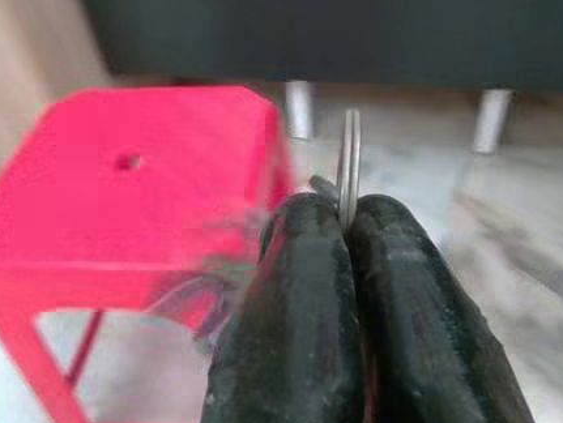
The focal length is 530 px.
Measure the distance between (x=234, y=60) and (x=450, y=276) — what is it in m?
0.953

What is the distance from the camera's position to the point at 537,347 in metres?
0.833

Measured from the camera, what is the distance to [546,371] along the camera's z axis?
0.805 meters

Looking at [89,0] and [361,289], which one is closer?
[361,289]

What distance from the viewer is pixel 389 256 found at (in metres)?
0.070

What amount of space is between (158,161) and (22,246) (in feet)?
0.496

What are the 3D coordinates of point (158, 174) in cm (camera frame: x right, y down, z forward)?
(-12.5, -3.8, 53.8)

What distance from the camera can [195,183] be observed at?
52.3 centimetres

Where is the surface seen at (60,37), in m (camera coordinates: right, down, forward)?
(-0.386, -0.305, 0.926)

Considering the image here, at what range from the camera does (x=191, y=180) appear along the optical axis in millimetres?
527

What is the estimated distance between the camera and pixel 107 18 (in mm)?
963

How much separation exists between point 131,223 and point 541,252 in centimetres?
78.0

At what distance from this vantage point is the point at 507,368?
0.059m

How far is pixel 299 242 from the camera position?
0.227 feet

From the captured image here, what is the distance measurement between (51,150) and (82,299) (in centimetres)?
19.2

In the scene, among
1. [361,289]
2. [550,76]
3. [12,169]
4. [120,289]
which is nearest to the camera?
[361,289]

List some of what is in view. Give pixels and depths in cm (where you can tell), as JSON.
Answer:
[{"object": "red stool", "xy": [124, 195], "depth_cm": 52.1}, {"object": "thin metal key ring", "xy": [349, 161]}]

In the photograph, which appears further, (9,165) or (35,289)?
(9,165)
